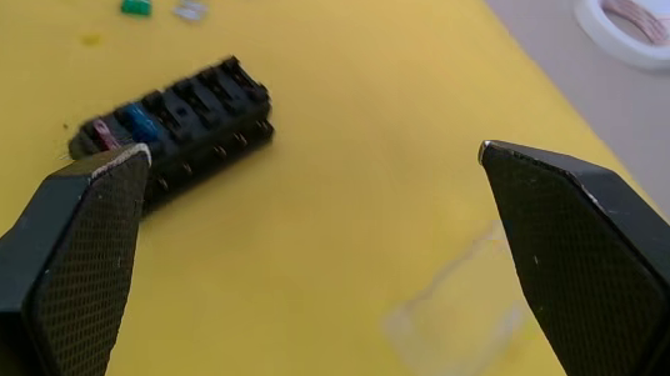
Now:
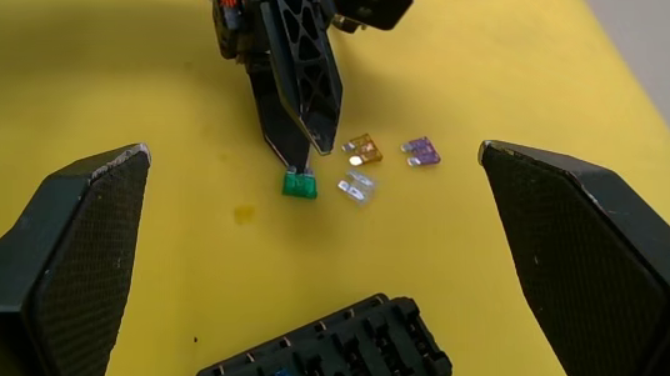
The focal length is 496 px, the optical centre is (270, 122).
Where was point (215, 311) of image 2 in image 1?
[78, 105]
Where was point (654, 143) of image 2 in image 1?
out of view
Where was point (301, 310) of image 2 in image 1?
hidden
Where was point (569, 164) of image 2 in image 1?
on the gripper
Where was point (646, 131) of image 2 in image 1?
out of view
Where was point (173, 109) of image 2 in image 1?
out of view
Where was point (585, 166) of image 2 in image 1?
on the gripper
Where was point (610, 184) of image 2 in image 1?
on the gripper
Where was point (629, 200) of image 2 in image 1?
on the gripper
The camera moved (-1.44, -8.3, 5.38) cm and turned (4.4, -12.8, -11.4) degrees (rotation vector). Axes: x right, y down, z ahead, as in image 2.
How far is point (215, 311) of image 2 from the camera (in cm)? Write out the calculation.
Same point in image 1: (78, 105)
Lens distortion: small
Without the rotation = (78, 105) rotated by (-4.4, 12.8, 11.4) degrees = (200, 118)
Parallax in y = 118 - 311 = -193 px
Pixels from centre = 118 - 122 = -4 px
Depth = (focal length · move down - pixels from centre · move ahead) / parallax = (496 · (-8.3) - (-4) · 5.38) / (-193) = (-4116.8 - (-21.52)) / (-193) = -4095.28 / (-193) = 21.2 cm
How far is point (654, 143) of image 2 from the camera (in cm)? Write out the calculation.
Same point in image 1: out of view, so can't triangulate
Depth by eye ≈ 35.0 cm
